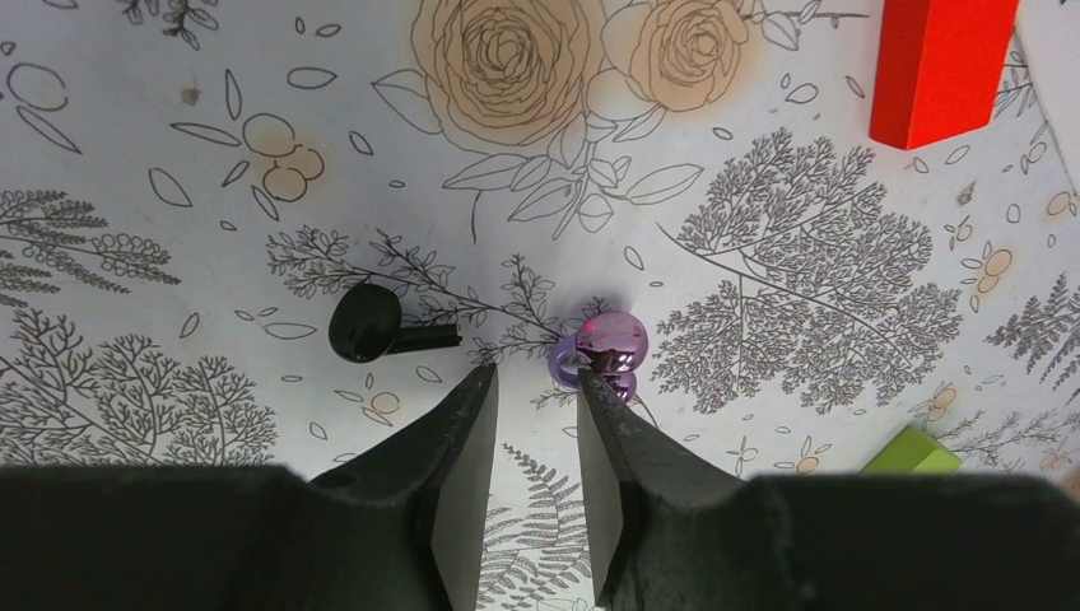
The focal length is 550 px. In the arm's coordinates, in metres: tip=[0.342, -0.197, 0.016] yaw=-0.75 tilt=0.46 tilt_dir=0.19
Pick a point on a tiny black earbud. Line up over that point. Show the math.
Tiny black earbud: at (369, 336)
Going straight down, the gripper lands at: (529, 369)
Offset right in the picture ≈ -0.039 m
Offset up in the picture ≈ 0.025 m
Picture right, in the arm's axes = (cos(yaw), sin(yaw)) = (cos(-0.75), sin(-0.75)) = (0.732, -0.682)
Picture up, in the arm's axes = (-sin(yaw), cos(yaw)) = (0.682, 0.732)
Move = offset right * picture right + offset up * picture up = -0.039 * (0.732, -0.682) + 0.025 * (0.682, 0.732) = (-0.011, 0.045) m
Target = tip + move = (0.342, -0.197) + (-0.011, 0.045) = (0.331, -0.152) m
Distance to move = sqrt((-0.011)^2 + 0.045^2) = 0.046 m
Lined up to begin with (within 0.02 m)? 0.046 >= 0.02, so no
